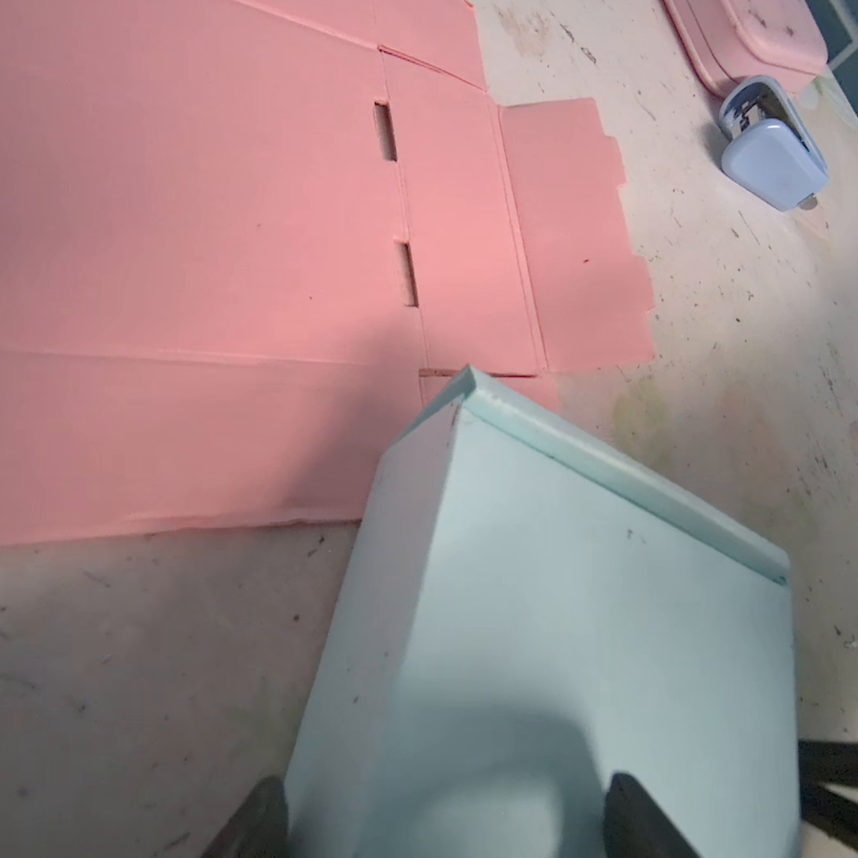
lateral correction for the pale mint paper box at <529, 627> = right
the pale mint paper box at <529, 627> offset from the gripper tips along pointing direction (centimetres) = 1.9
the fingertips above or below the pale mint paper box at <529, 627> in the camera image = below
